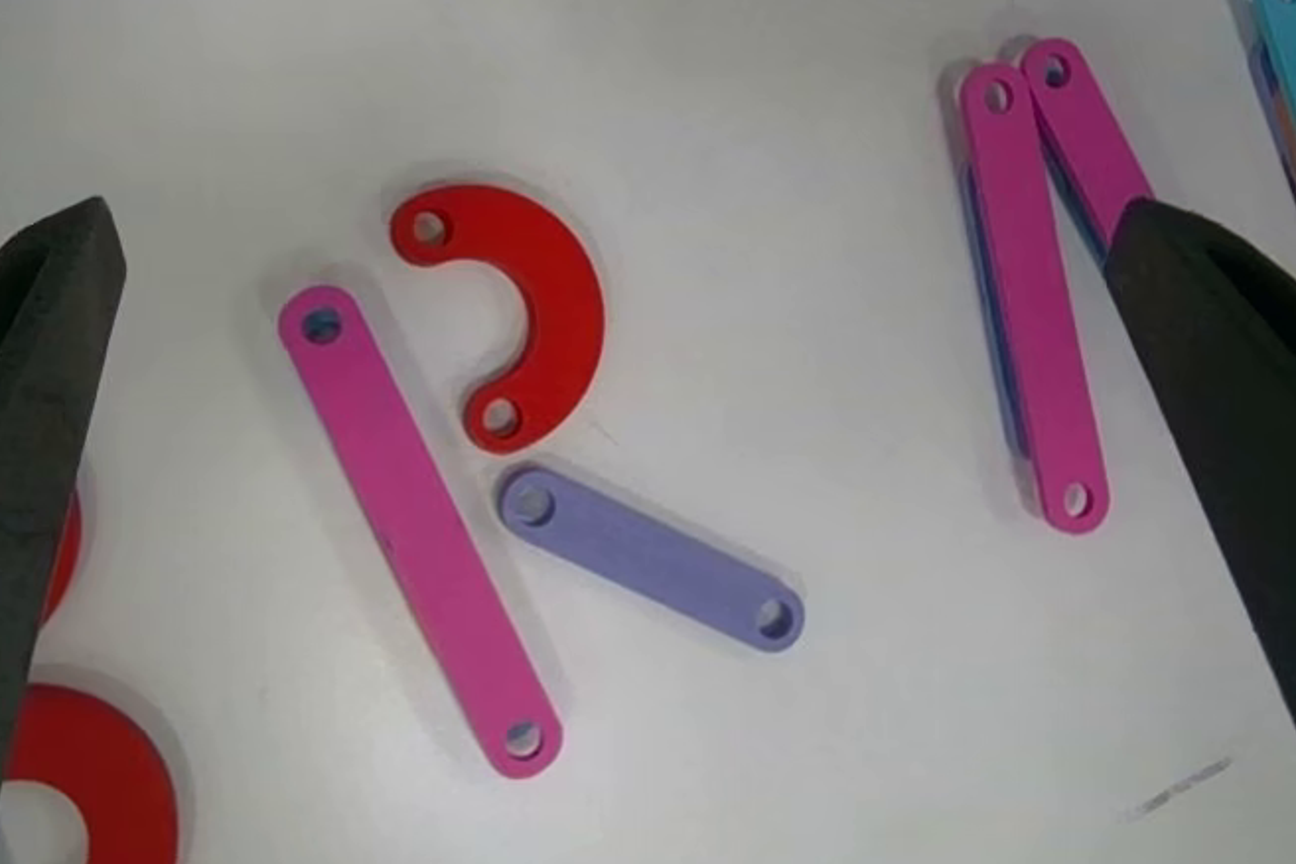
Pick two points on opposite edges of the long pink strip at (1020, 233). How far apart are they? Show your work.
Actual size: about 13.1 cm
Opposite edges: (987, 64), (1078, 530)
Apparent size = sqrt((1078 - 987)^2 + (530 - 64)^2) = 475 px
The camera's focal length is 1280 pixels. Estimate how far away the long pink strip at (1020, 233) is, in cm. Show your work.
Depth = focal length * actual size / apparent size = 1280 * 13.1 / 475 = 35.3 cm
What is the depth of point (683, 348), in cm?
33.5
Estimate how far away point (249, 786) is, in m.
0.307
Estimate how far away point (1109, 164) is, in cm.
35.1
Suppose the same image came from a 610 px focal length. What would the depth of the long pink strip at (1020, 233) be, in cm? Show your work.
Depth = focal length * actual size / apparent size = 610 * 13.1 / 475 = 16.8 cm
